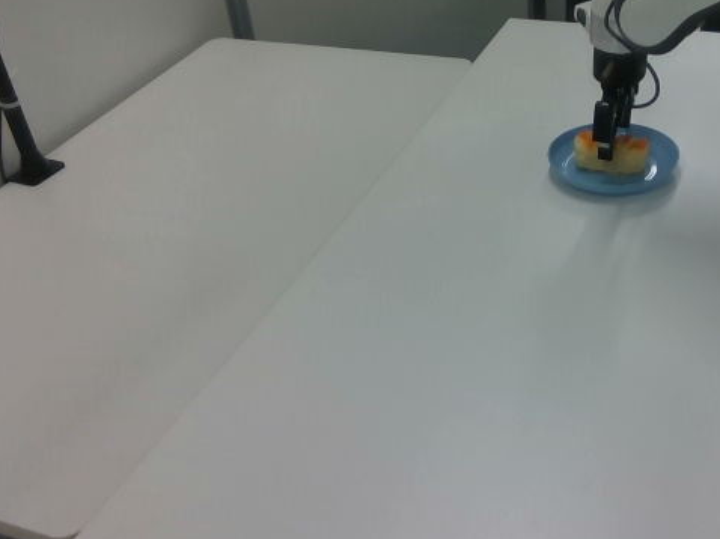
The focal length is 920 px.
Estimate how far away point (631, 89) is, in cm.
132.7
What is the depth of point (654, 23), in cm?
108.1
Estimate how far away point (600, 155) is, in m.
1.345
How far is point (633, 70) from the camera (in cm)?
126.7
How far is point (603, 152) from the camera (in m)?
1.341
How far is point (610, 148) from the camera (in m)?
1.337
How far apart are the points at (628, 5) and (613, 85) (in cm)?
20.1
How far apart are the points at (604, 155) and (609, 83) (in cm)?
11.0
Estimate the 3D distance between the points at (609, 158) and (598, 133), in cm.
5.6
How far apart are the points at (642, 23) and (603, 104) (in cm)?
20.0
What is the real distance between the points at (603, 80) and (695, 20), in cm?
23.3
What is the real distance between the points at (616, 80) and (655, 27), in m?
0.195
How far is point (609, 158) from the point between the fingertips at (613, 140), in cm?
5.0
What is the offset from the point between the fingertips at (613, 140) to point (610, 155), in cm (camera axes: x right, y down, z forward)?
-1.2, 2.8, -4.1
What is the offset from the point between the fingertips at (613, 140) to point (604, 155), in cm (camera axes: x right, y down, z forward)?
-2.1, 2.8, -4.5
